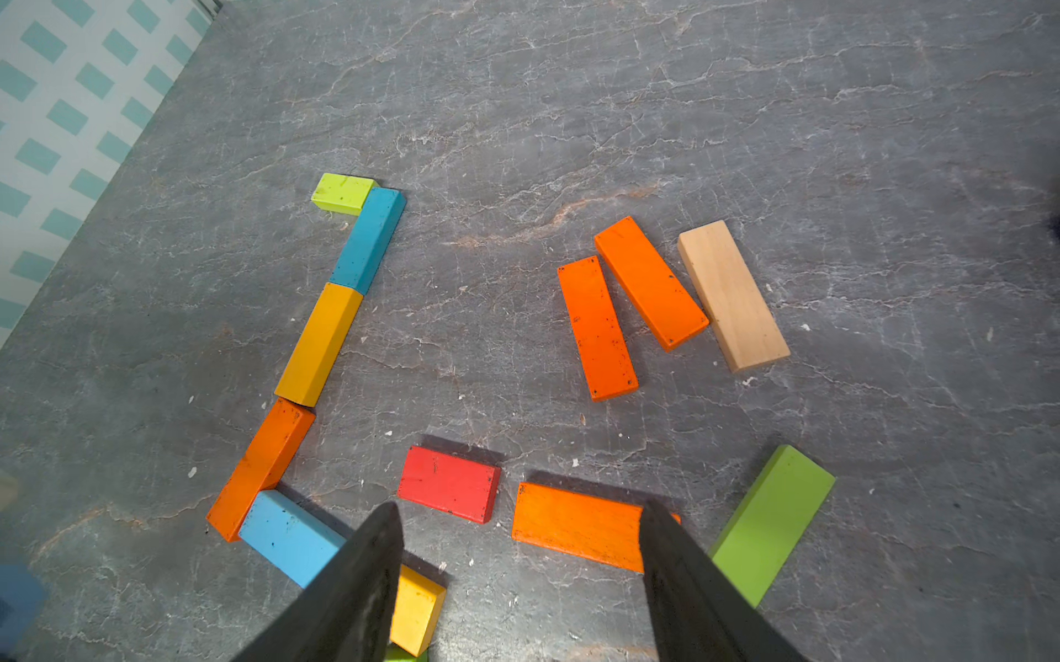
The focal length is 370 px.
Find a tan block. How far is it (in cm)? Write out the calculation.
Position in the image: (730, 295)
Endpoints: (700, 227), (761, 363)
Size in the image = √((761 - 700)² + (363 - 227)²) = 149 px
Physical size ≈ 9.0 cm
Distance from the camera = focal length · physical size / size in the image = 370 · 9.0 / 149 = 22.3 cm
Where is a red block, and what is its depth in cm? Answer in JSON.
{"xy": [447, 484], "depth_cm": 23.1}
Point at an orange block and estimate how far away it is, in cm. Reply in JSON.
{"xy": [577, 528], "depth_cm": 20.7}
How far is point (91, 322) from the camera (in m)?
0.389
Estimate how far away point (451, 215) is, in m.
0.322
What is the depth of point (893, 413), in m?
0.202
